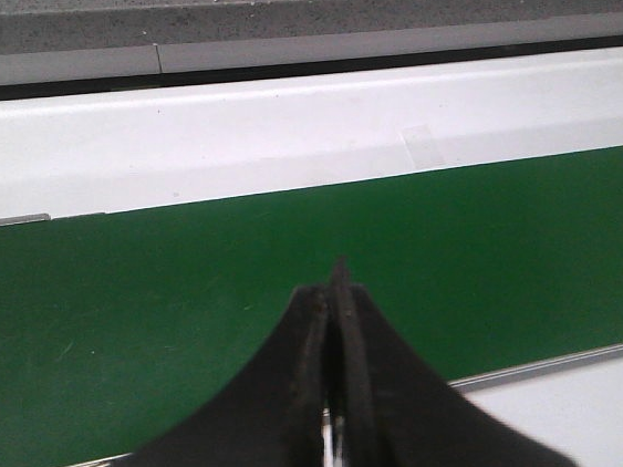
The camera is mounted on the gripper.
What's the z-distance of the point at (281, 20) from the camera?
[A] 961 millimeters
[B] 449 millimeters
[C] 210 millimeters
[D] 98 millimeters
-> [B]
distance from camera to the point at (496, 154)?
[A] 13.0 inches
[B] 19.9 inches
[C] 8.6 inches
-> [B]
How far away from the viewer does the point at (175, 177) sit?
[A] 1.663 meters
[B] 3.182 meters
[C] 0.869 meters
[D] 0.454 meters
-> [D]
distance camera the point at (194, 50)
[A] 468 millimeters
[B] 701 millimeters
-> [A]
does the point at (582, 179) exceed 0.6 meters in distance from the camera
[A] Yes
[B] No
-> [B]
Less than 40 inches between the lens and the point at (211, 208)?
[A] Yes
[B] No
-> [A]
